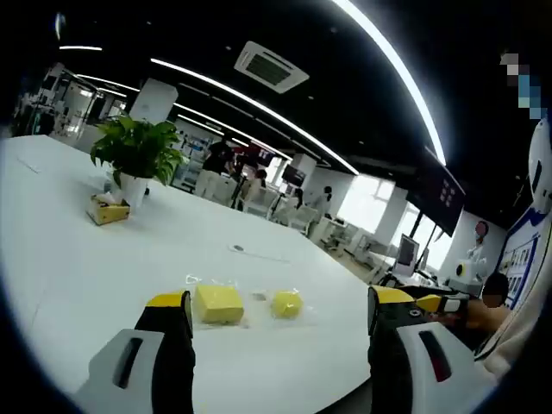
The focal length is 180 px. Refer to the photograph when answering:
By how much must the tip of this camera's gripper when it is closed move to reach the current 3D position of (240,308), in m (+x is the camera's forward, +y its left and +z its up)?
(0.194, 0.076, -0.152)

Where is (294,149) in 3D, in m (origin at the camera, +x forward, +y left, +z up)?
(6.387, -0.550, 2.074)

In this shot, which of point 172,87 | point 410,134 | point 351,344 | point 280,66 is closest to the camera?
point 351,344

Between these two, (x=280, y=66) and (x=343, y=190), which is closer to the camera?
(x=280, y=66)

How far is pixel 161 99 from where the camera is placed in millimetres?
3883

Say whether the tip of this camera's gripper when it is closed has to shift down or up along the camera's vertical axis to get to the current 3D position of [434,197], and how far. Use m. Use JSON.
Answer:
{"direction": "up", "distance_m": 0.109}

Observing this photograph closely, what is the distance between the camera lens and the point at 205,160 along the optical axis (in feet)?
9.09

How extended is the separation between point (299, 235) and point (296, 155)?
17.766 ft

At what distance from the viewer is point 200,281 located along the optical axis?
1.269ft

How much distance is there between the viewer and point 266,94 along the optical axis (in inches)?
133.34

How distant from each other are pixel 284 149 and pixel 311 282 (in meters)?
6.16

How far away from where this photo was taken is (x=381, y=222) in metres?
4.84

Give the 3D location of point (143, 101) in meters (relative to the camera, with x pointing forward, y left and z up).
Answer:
(3.458, 3.882, 3.016)

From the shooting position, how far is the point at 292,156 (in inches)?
254.59

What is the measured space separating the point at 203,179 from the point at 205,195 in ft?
0.90

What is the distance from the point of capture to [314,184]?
7.19 meters

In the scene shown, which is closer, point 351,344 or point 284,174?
point 351,344

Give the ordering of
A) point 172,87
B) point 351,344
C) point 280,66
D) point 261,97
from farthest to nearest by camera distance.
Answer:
1. point 172,87
2. point 261,97
3. point 280,66
4. point 351,344

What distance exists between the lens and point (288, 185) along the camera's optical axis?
4268 mm

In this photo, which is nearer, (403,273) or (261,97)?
(403,273)

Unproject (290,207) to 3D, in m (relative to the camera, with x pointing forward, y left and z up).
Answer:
(3.490, -0.208, -0.011)

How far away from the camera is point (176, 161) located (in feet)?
2.06

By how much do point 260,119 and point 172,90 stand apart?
3.06 m

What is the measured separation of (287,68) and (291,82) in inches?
13.53

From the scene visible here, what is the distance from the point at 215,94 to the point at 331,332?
584.6cm

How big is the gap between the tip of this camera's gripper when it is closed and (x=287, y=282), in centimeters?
51.1

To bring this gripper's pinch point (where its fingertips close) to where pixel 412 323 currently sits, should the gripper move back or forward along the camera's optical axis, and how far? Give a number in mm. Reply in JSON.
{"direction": "back", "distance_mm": 72}
